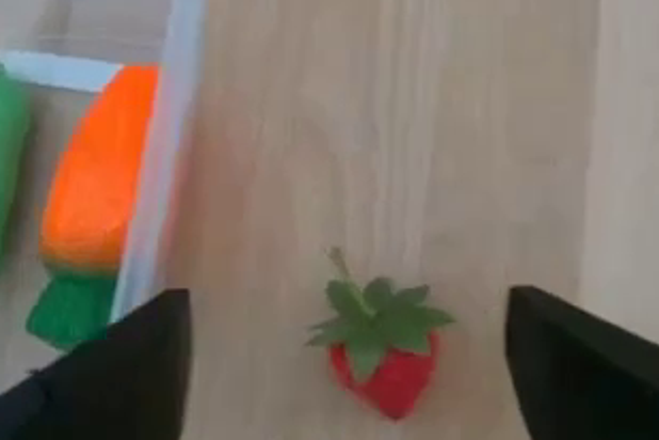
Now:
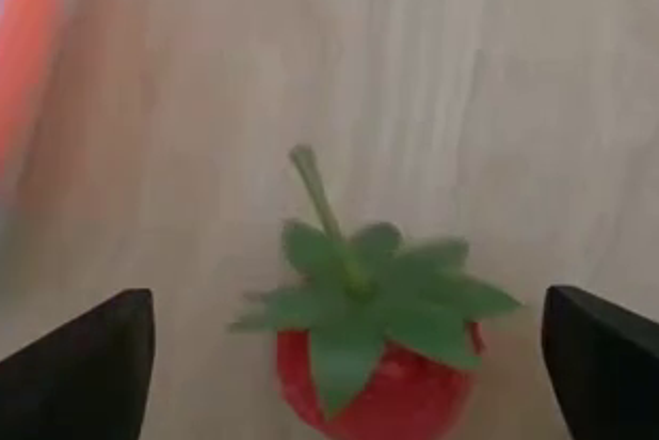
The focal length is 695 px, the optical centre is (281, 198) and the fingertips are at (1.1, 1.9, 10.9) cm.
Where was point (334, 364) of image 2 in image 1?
[361, 360]
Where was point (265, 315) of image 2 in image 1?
[322, 336]
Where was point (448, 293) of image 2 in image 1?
[418, 316]
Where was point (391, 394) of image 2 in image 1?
[391, 373]
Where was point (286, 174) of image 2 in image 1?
[325, 260]
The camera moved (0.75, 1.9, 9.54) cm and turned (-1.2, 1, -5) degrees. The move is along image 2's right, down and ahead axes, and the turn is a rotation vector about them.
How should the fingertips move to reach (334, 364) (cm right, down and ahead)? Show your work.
Same point in image 1: (361, 360)
Lens distortion: small
Corrected for the turn = (361, 360) rotated by (1.2, -1, 5) degrees = (335, 350)
Parallax in y = 350 - 364 = -14 px
Pixels from centre = 350 - 198 = 152 px
Depth = (focal length * move down - pixels from centre * move ahead) / parallax = (695 * 1.9 - 152 * 9.54) / (-14) = (1320.5 - 1450.08) / (-14) = -129.58 / (-14) = 9.3 cm
Right of the camera = (x - centre x) * depth / focal length = (334 - 281) * 9.3 / 695 = 0.7 cm
Down from the camera = (y - centre y) * depth / focal length = (364 - 198) * 9.3 / 695 = 2.2 cm
Offset = (right, down, depth) - fingertips = (0.7, 2.2, 9.3) - (1.1, 1.9, 10.9) = (-0.4, 0.3, -1.6) cm
If I closed now, would that point be between the fingertips? yes
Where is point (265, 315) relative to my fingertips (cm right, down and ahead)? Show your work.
Same point in image 1: (322, 336)
Lens distortion: small
Corrected for the turn = (322, 336) rotated by (1.2, -1, 5) degrees = (298, 323)
Parallax in x = 298 - 265 = 33 px
Pixels from centre = 298 - 281 = 17 px
Depth = (focal length * move right - pixels from centre * move ahead) / parallax = (695 * 0.75 - 17 * 9.54) / 33 = (521.25 - 162.18) / 33 = 359.07 / 33 = 10.9 cm
Right of the camera = (x - centre x) * depth / focal length = (265 - 281) * 10.9 / 695 = -0.3 cm
Down from the camera = (y - centre y) * depth / focal length = (315 - 198) * 10.9 / 695 = 1.8 cm
Offset = (right, down, depth) - fingertips = (-0.3, 1.8, 10.9) - (1.1, 1.9, 10.9) = (-1.4, -0.1, 0.0) cm
If I closed now, would that point be between the fingertips? yes
